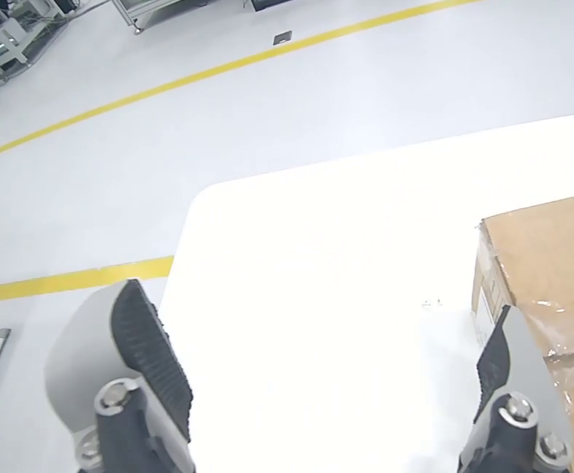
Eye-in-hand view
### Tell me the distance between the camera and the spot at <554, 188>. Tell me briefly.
Looks like 42 centimeters.

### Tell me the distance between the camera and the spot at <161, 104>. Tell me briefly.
Looks like 239 centimeters.

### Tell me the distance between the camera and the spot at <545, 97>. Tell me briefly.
Looks like 130 centimeters.

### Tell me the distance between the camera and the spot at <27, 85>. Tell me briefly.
Looks like 371 centimeters.

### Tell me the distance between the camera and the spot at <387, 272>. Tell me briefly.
Looks like 45 centimeters.

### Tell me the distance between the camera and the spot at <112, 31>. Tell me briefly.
Looks like 364 centimeters.

